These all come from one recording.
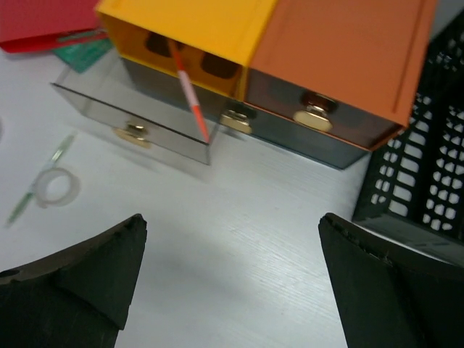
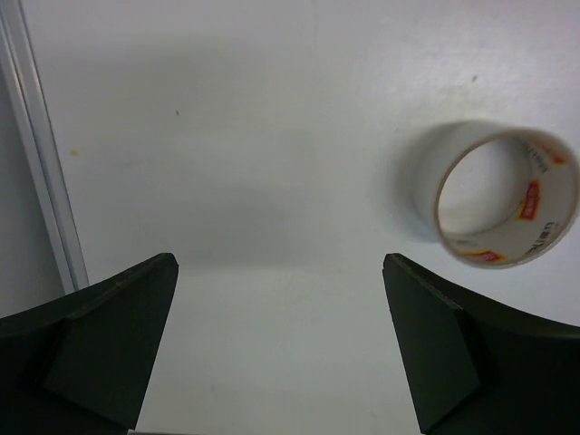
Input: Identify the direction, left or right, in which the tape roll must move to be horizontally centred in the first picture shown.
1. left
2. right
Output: 2
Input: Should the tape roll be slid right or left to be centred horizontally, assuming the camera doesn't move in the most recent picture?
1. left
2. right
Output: 1
